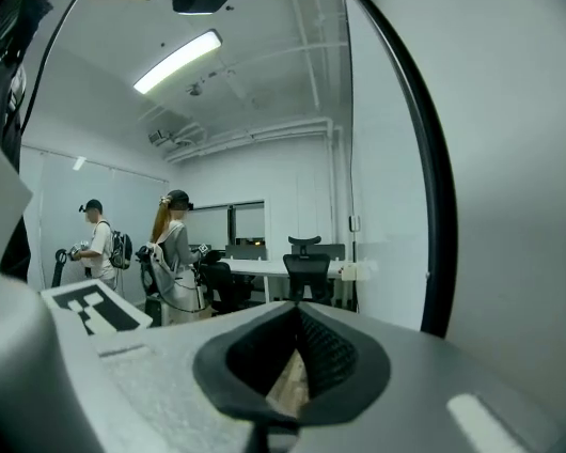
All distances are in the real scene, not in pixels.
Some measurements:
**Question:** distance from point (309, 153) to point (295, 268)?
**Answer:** Straight line: 185.0 cm.

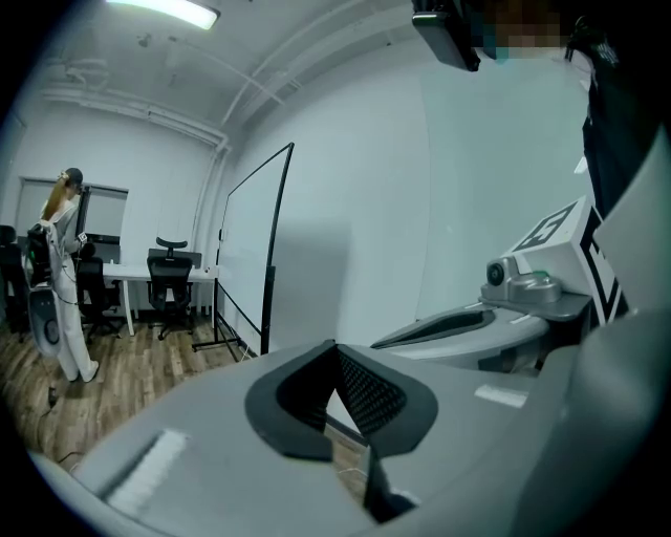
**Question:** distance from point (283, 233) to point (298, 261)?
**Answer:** Straight line: 31.5 cm.

